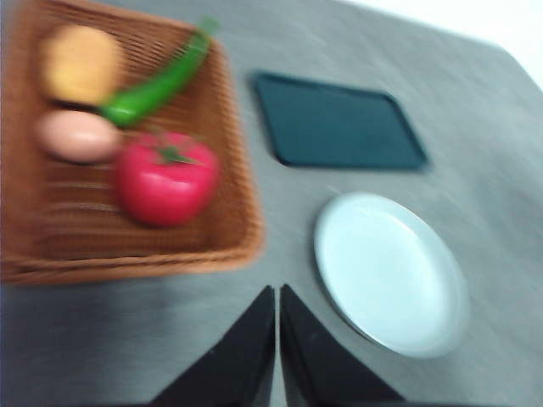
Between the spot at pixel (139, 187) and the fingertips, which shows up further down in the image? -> In the image, the fingertips appear further down.
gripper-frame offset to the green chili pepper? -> It needs 0.135 m to the left, 0.033 m up and 0.275 m forward.
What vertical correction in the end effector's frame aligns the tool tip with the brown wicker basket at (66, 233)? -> The TCP, moving up or down in gripper coordinates to center on the brown wicker basket at (66, 233), needs to go 0.059 m down.
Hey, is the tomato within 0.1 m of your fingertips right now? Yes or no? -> no
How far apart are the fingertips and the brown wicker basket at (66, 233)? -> 0.251 m.
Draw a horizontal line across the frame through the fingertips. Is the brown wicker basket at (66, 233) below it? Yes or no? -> No.
